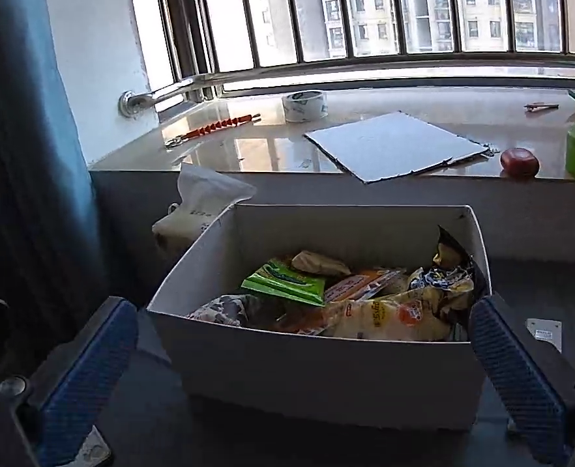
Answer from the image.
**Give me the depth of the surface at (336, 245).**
around 18.6 inches

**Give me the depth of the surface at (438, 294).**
around 12.0 inches

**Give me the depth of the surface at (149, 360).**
around 17.4 inches

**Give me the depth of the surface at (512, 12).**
around 25.8 inches

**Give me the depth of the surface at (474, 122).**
around 25.3 inches

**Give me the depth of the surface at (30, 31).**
around 20.7 inches

